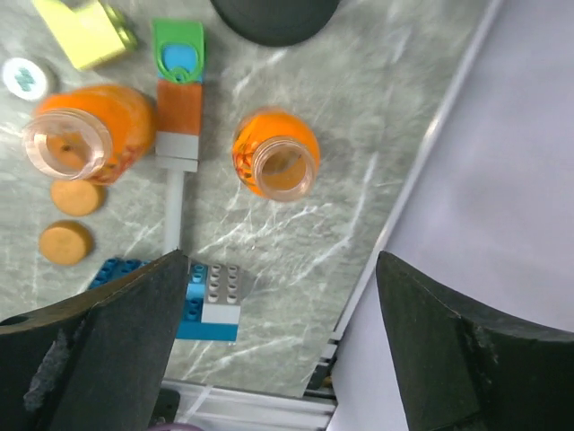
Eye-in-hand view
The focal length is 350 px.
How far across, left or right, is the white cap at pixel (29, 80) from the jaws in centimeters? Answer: left by 19.5
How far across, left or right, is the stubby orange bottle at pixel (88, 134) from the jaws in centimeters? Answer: left by 10.9
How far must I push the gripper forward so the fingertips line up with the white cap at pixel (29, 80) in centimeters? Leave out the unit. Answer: 16.2
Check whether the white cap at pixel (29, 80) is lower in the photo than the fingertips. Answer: no
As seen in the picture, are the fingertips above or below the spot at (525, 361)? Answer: above
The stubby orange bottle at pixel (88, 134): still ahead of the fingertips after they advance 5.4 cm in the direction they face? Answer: yes
